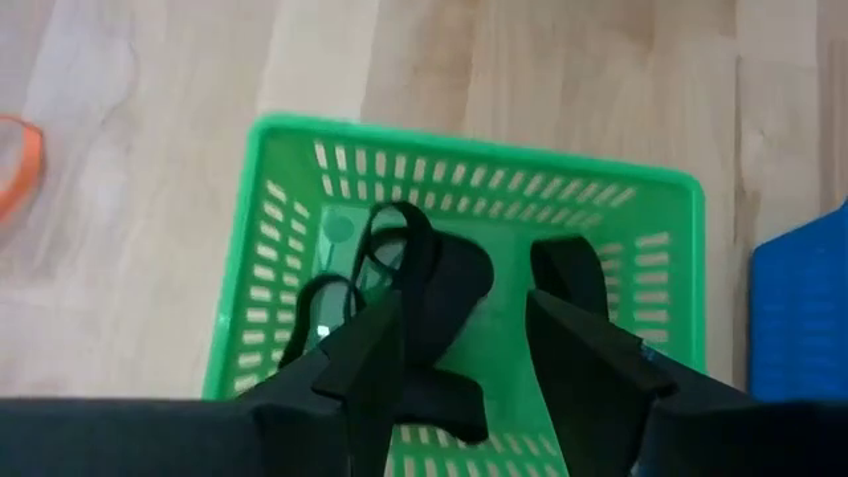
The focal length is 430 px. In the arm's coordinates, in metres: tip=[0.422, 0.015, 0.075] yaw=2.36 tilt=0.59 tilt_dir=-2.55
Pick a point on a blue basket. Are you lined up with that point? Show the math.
Blue basket: at (799, 263)
Going straight down, the gripper lands at: (440, 323)
Error right in the image: about 0.146 m
Error up in the image: about 0.024 m
Image right, in the arm's axes = (cos(yaw), sin(yaw)) = (cos(2.36), sin(2.36)) = (-0.710, 0.704)
Image up, in the arm's axes = (-sin(yaw), cos(yaw)) = (-0.704, -0.710)
Move = error right * image right + error up * image up = 0.146 * (-0.710, 0.704) + 0.024 * (-0.704, -0.710) = (-0.121, 0.086) m
Target = tip + move = (0.422, 0.015) + (-0.121, 0.086) = (0.301, 0.101) m
Distance to move = sqrt((-0.121)^2 + 0.086^2) = 0.148 m
Lined up (within 0.02 m)? 0.148 >= 0.02, so no
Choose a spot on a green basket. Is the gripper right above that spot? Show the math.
Green basket: at (508, 196)
Going straight down, the gripper lands at: (440, 323)
Error right in the image: about 0.026 m
Error up in the image: about 0.049 m
Image right, in the arm's axes = (cos(yaw), sin(yaw)) = (cos(2.36), sin(2.36)) = (-0.710, 0.704)
Image up, in the arm's axes = (-sin(yaw), cos(yaw)) = (-0.704, -0.710)
Move = error right * image right + error up * image up = 0.026 * (-0.710, 0.704) + 0.049 * (-0.704, -0.710) = (-0.053, -0.016) m
Target = tip + move = (0.422, 0.015) + (-0.053, -0.016) = (0.369, -0.001) m
Distance to move = sqrt((-0.053)^2 + (-0.016)^2) = 0.055 m
Lined up (within 0.02 m)? 0.055 >= 0.02, so no
